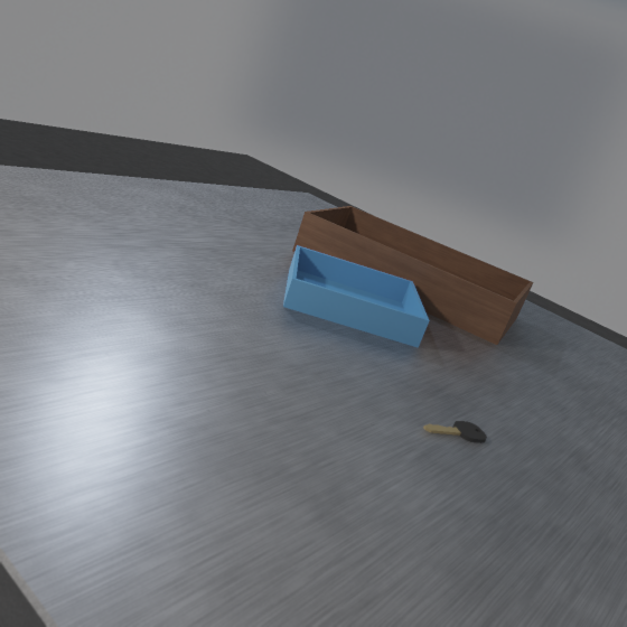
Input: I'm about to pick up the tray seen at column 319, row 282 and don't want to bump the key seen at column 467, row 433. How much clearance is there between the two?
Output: 4.9 in.
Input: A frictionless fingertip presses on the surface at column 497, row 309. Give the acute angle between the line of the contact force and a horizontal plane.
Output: 0°.
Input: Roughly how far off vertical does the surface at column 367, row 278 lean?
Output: 0°.
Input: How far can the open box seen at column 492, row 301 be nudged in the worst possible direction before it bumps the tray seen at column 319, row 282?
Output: 0.3 in.
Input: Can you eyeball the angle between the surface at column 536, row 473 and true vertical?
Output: 90°.
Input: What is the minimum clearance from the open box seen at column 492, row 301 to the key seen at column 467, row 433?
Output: 8.3 in.
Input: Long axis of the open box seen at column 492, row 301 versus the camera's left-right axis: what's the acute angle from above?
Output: 27°.
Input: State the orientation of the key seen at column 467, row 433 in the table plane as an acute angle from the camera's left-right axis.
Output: 19°.
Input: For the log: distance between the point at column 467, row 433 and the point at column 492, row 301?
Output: 9.4 in.
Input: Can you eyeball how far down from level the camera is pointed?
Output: 20°.
